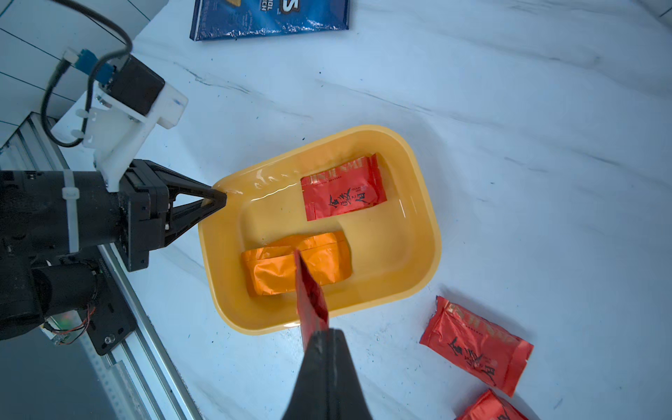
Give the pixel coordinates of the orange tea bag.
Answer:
(291, 267)

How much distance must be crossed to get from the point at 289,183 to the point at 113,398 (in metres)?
0.389

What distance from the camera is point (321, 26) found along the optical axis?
1.032 feet

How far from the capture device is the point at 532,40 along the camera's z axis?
27.9 centimetres

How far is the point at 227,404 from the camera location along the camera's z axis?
309mm

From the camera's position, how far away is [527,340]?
256 millimetres

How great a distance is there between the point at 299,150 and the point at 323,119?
0.294 ft

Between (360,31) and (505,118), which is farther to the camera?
(360,31)

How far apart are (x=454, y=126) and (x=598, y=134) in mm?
149

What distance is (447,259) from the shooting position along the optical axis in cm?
27.6

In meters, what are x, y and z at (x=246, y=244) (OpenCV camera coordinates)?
(-0.111, 0.043, 0.319)

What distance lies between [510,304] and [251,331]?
0.285m

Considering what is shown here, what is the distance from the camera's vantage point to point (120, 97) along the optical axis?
0.555ft

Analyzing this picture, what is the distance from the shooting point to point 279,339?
0.304m

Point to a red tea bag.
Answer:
[309,291]

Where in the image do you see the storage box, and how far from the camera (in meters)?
(382, 250), 0.287 meters

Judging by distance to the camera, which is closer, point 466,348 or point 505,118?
point 466,348

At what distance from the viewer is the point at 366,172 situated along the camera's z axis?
274 millimetres

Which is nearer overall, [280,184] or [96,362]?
[280,184]

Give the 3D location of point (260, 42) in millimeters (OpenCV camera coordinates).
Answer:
(-100, -229, 344)
